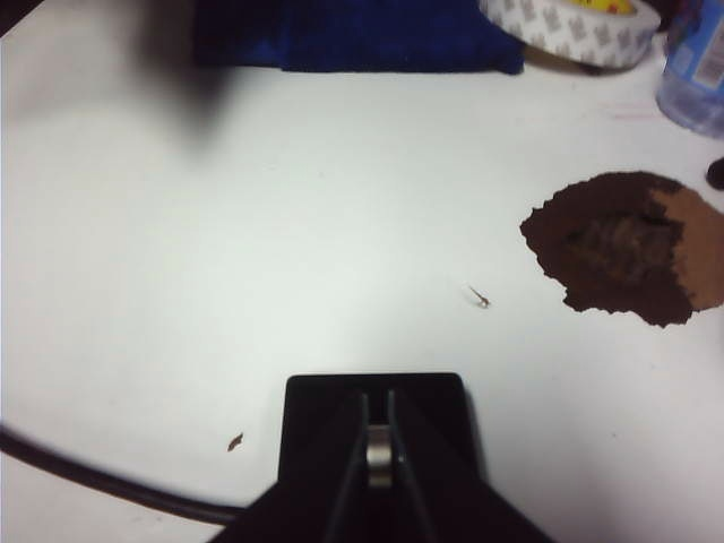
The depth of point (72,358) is 16.6 cm.
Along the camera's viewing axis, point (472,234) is 21.7 cm out.
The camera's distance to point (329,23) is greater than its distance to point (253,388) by 13.8 cm.
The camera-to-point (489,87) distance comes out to 30.1 cm.
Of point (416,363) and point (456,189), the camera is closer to point (416,363).
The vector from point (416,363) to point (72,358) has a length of 11.2 cm.
